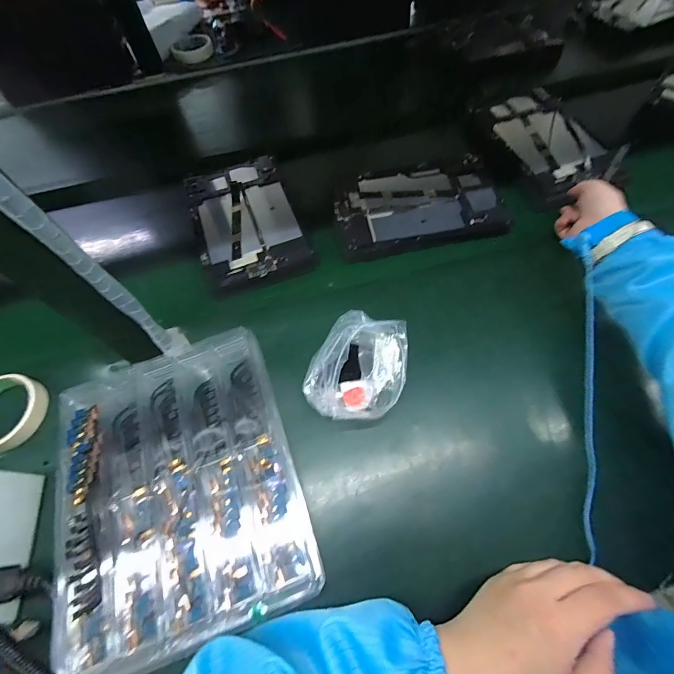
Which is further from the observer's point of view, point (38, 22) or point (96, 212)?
point (96, 212)

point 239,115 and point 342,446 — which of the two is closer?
point 342,446

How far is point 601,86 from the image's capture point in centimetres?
64.8

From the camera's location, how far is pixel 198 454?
354 millimetres

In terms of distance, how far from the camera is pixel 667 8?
0.73m

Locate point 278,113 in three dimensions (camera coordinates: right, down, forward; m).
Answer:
(-0.169, -0.648, 1.001)

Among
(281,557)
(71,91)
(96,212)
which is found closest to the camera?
(281,557)

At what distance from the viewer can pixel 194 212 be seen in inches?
20.77

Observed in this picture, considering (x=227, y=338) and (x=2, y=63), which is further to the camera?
(x=2, y=63)

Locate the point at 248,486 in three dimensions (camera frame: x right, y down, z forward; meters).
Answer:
(-0.087, 0.146, 0.338)

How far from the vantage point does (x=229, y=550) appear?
31.5 centimetres

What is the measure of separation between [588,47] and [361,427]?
0.93m

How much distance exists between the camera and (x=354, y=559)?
32.1 cm

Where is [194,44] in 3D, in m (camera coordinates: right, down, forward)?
(-0.321, -0.662, 0.783)

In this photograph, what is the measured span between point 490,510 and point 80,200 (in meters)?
1.12

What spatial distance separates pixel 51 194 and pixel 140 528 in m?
0.91

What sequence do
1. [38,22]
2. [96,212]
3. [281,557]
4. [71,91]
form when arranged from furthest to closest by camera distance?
[96,212], [71,91], [38,22], [281,557]

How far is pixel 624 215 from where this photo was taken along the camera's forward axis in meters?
0.37

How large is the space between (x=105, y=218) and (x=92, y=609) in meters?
0.95

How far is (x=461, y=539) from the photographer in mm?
323

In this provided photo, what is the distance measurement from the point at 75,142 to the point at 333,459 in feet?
3.20

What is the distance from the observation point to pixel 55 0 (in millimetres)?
652

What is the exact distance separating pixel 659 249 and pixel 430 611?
39.0 cm
